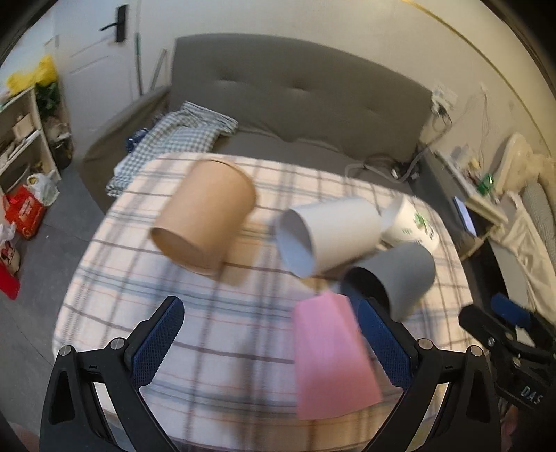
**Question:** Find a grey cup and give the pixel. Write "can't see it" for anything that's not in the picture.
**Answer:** x=396, y=278

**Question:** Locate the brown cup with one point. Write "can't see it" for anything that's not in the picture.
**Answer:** x=205, y=217

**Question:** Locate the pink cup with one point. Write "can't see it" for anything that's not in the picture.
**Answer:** x=330, y=355

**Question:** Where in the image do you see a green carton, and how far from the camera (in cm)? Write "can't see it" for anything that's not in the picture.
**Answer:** can't see it

